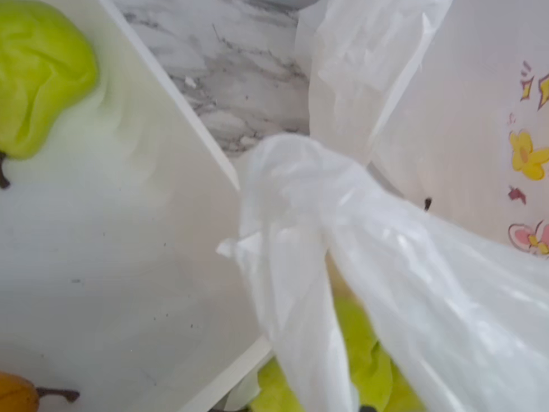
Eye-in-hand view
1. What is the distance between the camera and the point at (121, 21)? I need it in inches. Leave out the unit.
10.3
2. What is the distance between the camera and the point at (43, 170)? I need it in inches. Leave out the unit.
10.5
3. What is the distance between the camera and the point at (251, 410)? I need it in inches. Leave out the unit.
8.2
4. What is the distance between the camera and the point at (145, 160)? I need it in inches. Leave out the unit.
11.7
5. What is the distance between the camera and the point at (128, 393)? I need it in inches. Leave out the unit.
8.5
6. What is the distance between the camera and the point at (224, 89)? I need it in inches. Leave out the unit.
15.0
